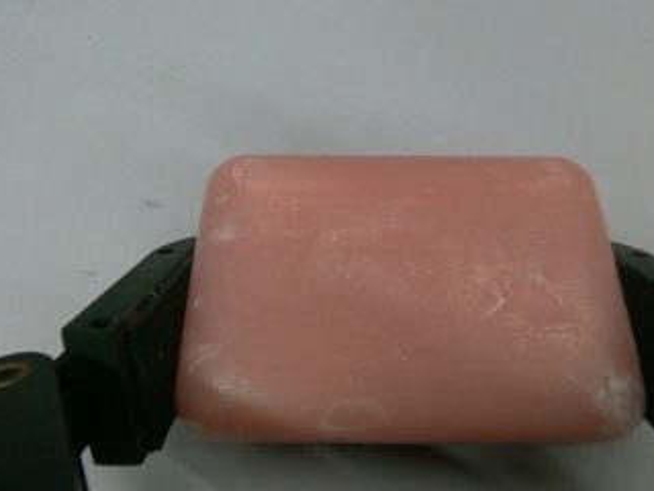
Give your best guess for how wide the pink soap is. Roughly is fine.

2 in

Where along the depth axis is the pink soap, counting from the camera? Roughly is fine.

3 in

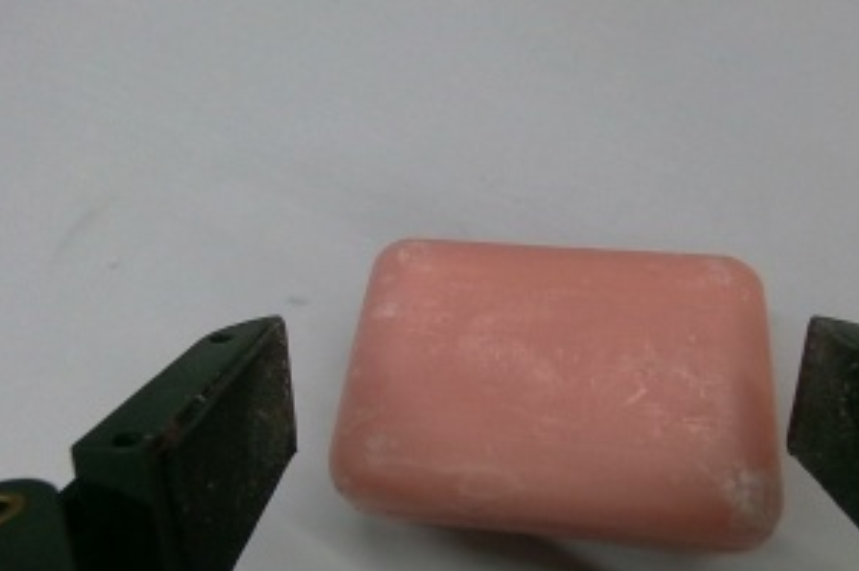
Where along the depth axis is the pink soap, counting from the camera? Roughly is fine.

4 in

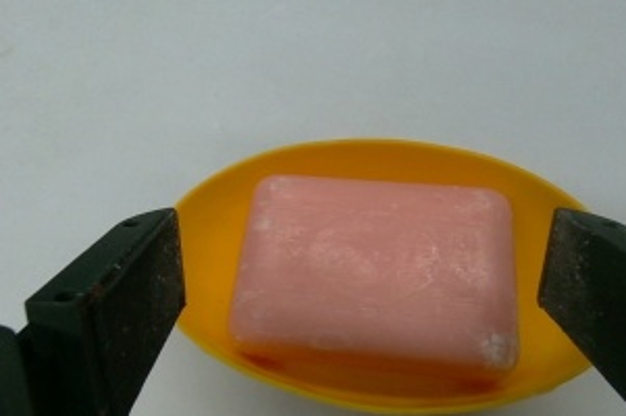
Where along the depth axis is the soap bar, counting from the camera? Roughly is fine.

5 in

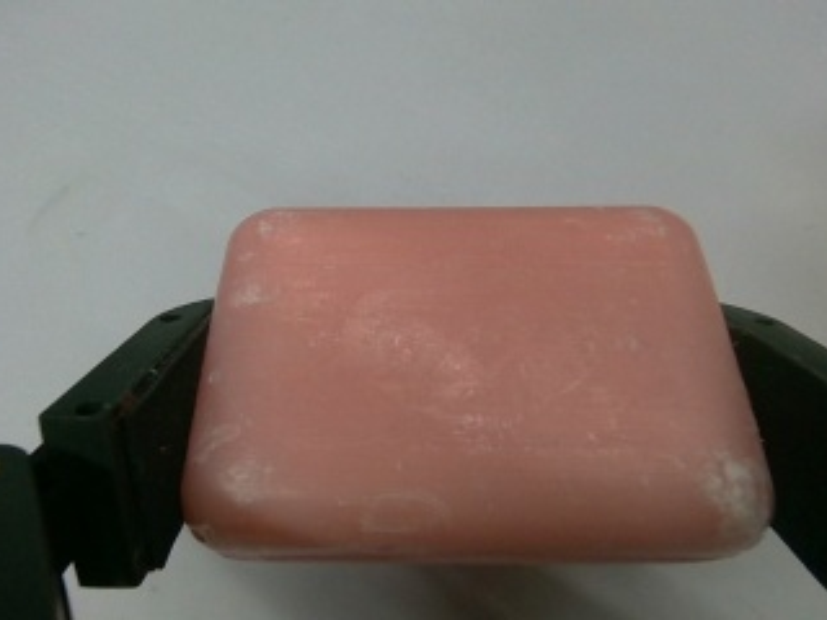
Where along the depth axis is the pink soap, counting from the camera? Roughly is fine.

3 in

